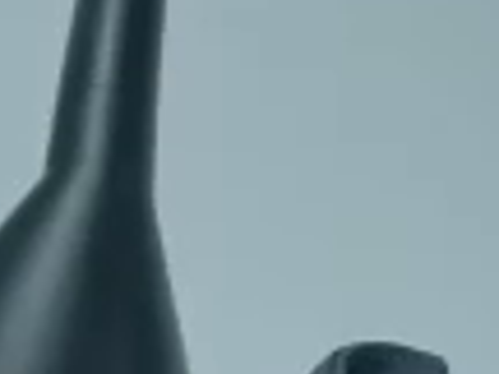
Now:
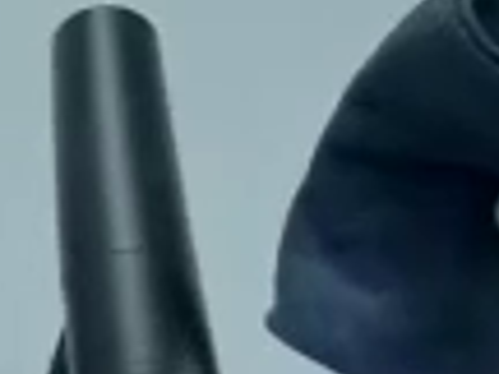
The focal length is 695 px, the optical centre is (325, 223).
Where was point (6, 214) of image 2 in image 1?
hidden
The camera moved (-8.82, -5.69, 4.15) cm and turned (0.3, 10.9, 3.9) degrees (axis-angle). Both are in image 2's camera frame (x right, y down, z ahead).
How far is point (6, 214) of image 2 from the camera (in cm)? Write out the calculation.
In image 1: hidden, so can't triangulate
Depth by eye ≈ 111.2 cm
